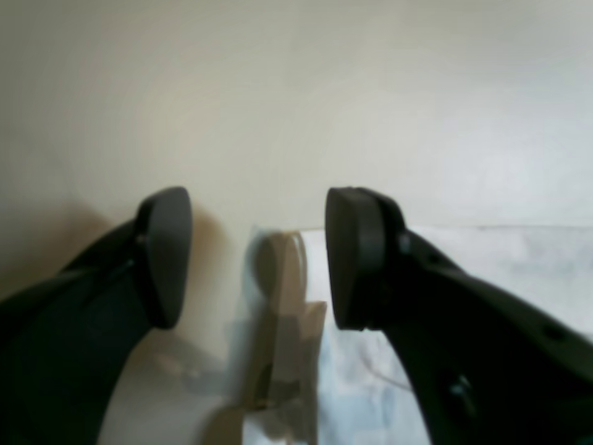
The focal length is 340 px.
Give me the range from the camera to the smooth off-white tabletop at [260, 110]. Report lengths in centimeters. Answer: 17.6 centimetres.
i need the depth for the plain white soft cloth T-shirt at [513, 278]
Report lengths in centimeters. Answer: 18.0 centimetres.
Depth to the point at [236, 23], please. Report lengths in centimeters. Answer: 17.4 centimetres.
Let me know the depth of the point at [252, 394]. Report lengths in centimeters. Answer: 18.5 centimetres.
